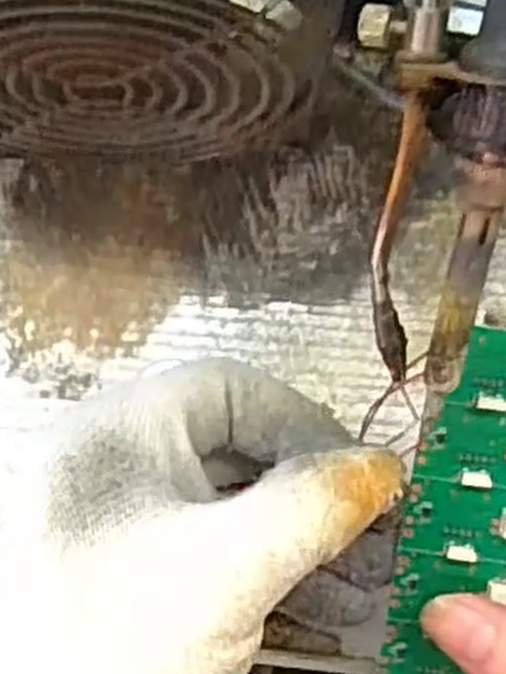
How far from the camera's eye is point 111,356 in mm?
300

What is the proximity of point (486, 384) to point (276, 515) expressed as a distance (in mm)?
67

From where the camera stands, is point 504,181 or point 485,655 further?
point 485,655

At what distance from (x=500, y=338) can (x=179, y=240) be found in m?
0.117

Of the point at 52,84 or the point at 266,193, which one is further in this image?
the point at 266,193

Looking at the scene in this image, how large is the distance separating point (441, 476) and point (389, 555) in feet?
0.083

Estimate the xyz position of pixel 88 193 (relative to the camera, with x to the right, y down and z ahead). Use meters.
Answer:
(-0.055, -0.047, 0.309)

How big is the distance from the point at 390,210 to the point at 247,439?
6.8 centimetres

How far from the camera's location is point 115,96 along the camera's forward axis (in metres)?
0.254

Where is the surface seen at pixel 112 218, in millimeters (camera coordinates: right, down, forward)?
(-47, -39, 308)

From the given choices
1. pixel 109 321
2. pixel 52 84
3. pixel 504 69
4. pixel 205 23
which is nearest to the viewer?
pixel 504 69

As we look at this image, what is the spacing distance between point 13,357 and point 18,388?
0.010 meters

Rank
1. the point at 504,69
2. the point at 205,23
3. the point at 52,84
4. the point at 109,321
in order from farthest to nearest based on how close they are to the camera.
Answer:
the point at 109,321, the point at 52,84, the point at 205,23, the point at 504,69

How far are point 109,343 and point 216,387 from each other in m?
0.078

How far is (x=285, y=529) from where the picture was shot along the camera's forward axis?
0.663 ft

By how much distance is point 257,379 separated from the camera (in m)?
0.237

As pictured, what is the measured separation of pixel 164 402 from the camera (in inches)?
8.99

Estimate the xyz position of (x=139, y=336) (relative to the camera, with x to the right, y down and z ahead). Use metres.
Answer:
(-0.037, 0.000, 0.302)

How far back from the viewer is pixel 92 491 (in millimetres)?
210

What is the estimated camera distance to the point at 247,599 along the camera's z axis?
19.8 centimetres

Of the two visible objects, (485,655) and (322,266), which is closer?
(485,655)

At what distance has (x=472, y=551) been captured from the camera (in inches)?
9.37

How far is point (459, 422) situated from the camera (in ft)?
0.773
